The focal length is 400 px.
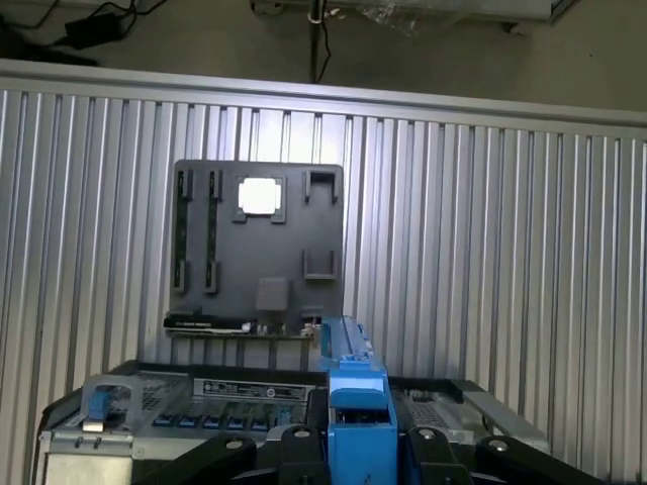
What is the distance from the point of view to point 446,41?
54.30 inches

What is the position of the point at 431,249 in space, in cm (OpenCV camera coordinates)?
(13.5, 0.2, 49.8)

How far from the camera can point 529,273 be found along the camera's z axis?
19.91 inches

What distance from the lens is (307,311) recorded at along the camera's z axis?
1.561 ft

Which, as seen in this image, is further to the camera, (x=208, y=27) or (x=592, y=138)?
(x=208, y=27)

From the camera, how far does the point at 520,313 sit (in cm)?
50.1

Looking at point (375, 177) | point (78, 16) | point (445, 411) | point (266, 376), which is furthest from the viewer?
point (78, 16)

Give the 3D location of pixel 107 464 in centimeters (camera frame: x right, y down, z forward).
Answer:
(-17.0, 17.2, 31.0)

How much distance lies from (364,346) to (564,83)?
1.639 m

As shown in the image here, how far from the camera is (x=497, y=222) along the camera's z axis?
50.9 cm

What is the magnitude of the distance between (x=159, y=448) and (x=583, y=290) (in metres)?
0.518

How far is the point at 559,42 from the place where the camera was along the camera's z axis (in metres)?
1.417

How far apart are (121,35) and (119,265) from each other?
1.167m

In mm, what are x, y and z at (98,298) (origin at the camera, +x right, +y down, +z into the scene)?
(-268, 62, 472)

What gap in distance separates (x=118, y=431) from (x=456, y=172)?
0.458m

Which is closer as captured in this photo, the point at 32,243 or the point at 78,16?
the point at 32,243

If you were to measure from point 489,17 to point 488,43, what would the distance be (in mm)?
99

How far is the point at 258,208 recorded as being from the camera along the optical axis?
46.8 cm

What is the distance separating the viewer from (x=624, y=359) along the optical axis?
1.668 feet

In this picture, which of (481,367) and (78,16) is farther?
(78,16)

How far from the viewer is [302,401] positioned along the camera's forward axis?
0.460 metres

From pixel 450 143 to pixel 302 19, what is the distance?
3.564ft

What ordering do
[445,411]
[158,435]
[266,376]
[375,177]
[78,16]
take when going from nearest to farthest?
[158,435], [445,411], [266,376], [375,177], [78,16]
